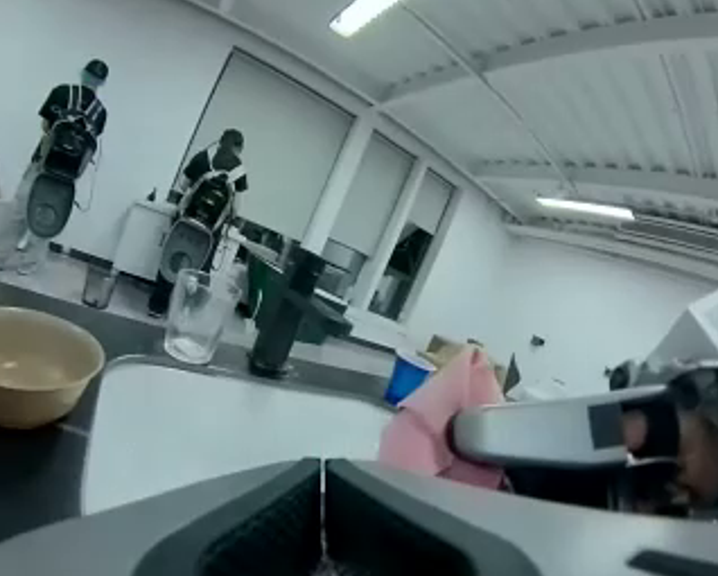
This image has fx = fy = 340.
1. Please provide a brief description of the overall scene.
The view looks across a dark counter with a white basin, a black tap-like fixture, a clear pitcher and a tan bowl, while a gripper at the right meets a pink cloth. Two people wearing dark caps and equipment on their backs stand in the background. The room has white walls, windows with blinds and a ribbed ceiling with bright strip lights.
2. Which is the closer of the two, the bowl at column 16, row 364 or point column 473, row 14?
The bowl at column 16, row 364, by the look of it.
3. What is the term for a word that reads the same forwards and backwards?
A palindrome
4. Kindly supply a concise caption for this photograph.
Robot grippers at a sink-like basin
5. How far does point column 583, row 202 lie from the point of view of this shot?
That's 3.46 metres.
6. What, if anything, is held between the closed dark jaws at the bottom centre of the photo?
Nothing appears to be held between those jaws.
